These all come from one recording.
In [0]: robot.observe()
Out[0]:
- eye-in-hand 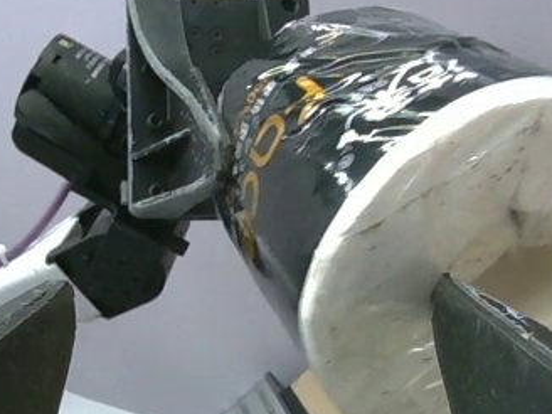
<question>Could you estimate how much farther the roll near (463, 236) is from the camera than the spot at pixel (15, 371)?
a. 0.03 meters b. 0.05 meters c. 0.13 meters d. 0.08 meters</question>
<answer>a. 0.03 meters</answer>
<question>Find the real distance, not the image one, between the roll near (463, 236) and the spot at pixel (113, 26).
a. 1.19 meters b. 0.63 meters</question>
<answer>b. 0.63 meters</answer>
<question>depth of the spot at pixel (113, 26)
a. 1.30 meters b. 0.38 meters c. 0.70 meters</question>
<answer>c. 0.70 meters</answer>
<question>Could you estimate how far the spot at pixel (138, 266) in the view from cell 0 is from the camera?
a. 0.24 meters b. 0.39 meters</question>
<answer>b. 0.39 meters</answer>
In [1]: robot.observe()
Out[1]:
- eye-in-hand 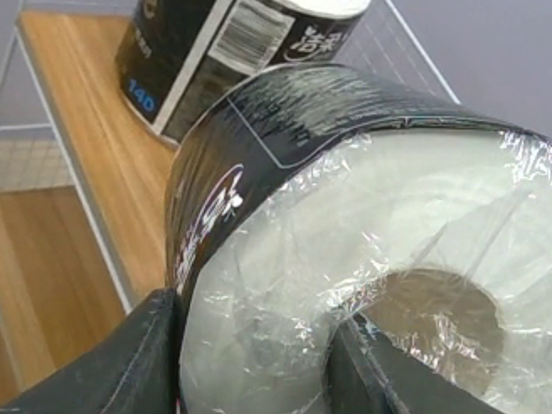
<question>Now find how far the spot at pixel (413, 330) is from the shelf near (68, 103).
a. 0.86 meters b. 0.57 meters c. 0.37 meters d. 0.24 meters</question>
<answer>d. 0.24 meters</answer>
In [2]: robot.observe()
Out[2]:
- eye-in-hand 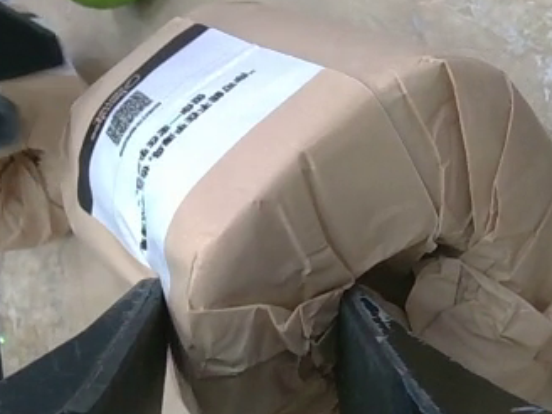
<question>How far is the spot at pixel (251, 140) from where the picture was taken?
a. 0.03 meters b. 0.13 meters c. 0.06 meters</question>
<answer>b. 0.13 meters</answer>
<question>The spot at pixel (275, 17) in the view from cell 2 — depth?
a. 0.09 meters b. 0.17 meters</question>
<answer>b. 0.17 meters</answer>
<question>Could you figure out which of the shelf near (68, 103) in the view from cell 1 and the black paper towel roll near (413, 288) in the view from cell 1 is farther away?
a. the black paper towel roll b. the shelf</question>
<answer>b. the shelf</answer>
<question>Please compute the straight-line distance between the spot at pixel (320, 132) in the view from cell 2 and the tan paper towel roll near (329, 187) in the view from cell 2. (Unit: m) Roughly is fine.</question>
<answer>0.01 meters</answer>
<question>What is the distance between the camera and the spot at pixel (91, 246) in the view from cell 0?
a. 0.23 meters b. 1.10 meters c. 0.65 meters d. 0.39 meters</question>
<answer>d. 0.39 meters</answer>
